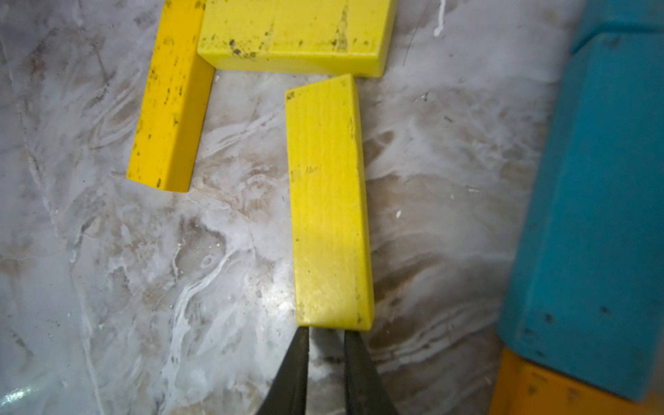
- distance from the yellow plank at (301, 36) to the yellow block at (326, 163) (meters)? No need to be exact. Number only.
= 0.05
- What width must the gripper clear to close on the yellow block at (326, 163) (meters)? No need to be exact. Number only.
= 0.03
- camera to the yellow block at (326, 163) distance pls
(Unit: meters) No need to be exact. Number only.
= 0.09
